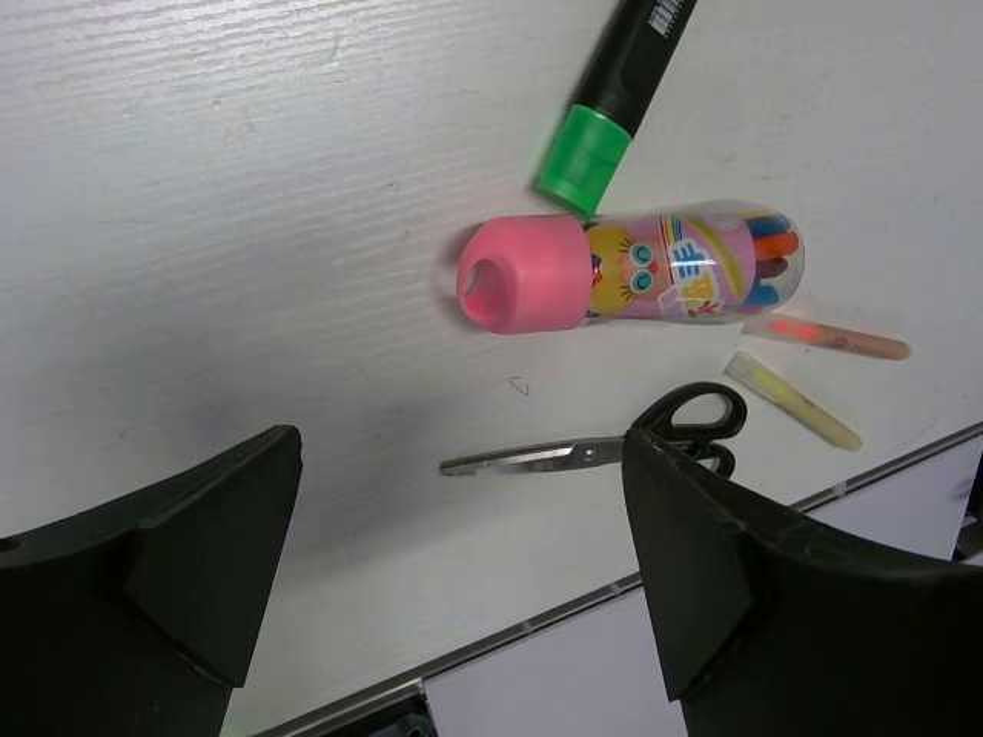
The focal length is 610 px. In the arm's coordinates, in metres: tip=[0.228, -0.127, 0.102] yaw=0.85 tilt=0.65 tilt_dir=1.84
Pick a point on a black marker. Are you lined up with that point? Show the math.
Black marker: pixel (616, 91)
Going straight down, the gripper lands at: (375, 340)
Gap right in the image ≈ 0.088 m
Gap up in the image ≈ 0.088 m
Image right, in the arm's axes = (cos(yaw), sin(yaw)) = (cos(0.85), sin(0.85)) = (0.660, 0.751)
Image up, in the arm's axes = (-sin(yaw), cos(yaw)) = (-0.751, 0.660)
Move = gap right · image right + gap up · image up = 0.088 · (0.660, 0.751) + 0.088 · (-0.751, 0.660) = (-0.008, 0.124) m
Target = tip + move = (0.228, -0.127) + (-0.008, 0.124) = (0.220, -0.003) m
Length of the move = √((-0.008)² + 0.124²) = 0.124 m
Lined up (within 0.02 m)? 0.124 ≥ 0.02, so no
